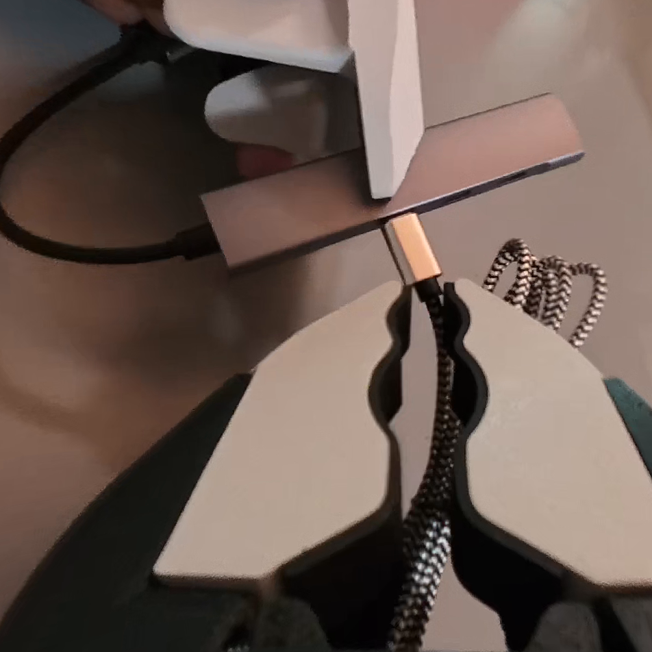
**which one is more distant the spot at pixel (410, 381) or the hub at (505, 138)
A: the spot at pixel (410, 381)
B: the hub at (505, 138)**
A

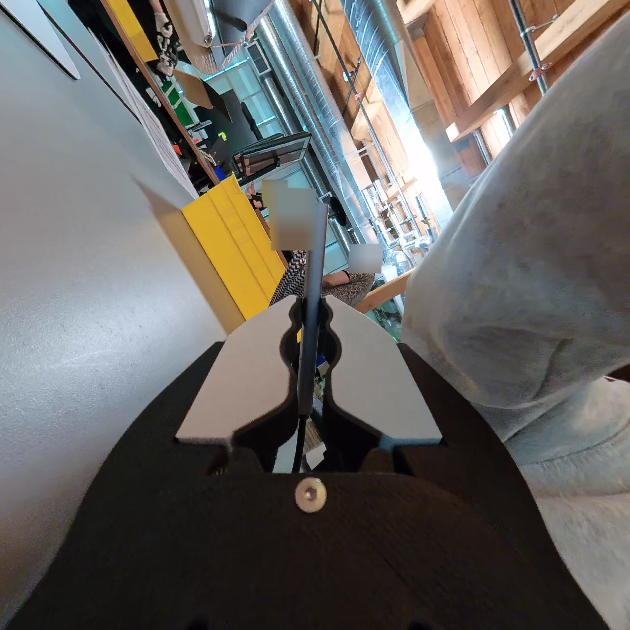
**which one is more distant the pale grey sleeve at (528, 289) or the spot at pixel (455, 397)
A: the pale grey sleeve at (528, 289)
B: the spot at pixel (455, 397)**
A

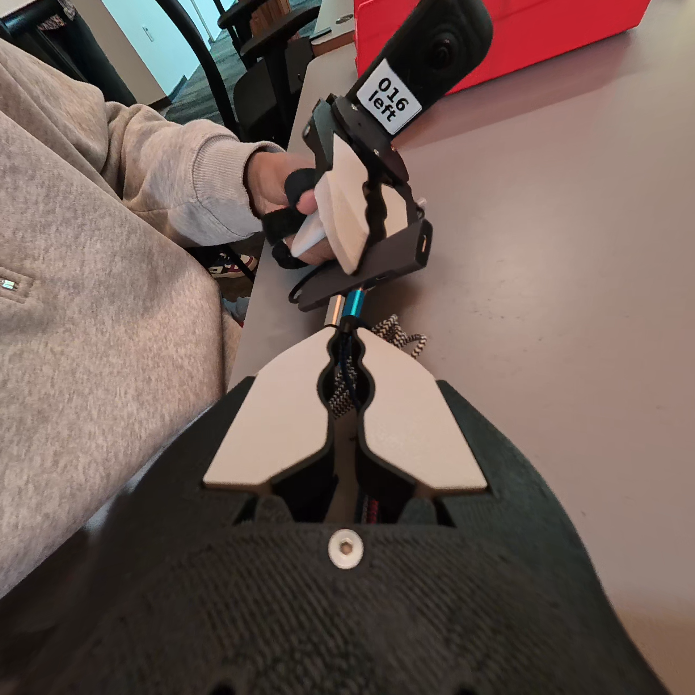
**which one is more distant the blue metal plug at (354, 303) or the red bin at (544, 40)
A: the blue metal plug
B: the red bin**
B

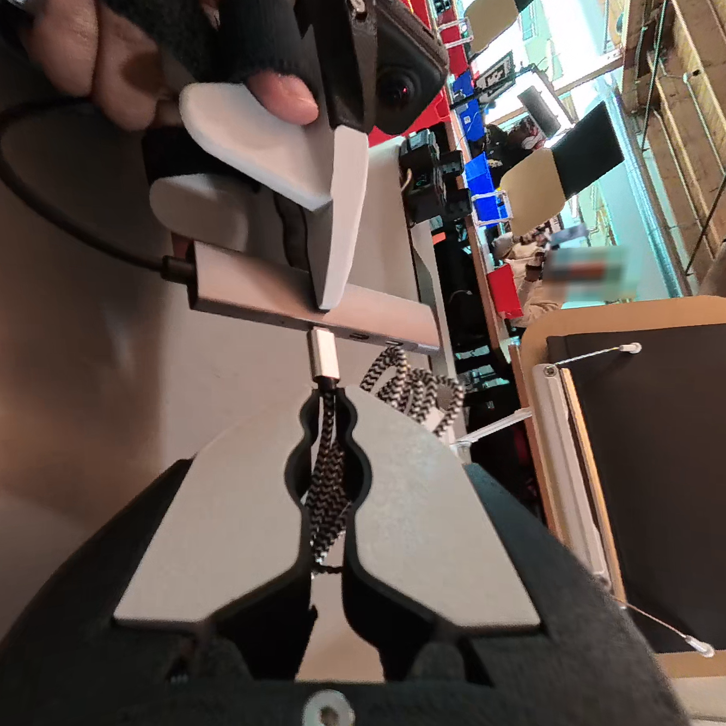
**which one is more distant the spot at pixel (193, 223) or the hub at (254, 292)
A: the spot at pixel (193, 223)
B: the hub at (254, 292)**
A

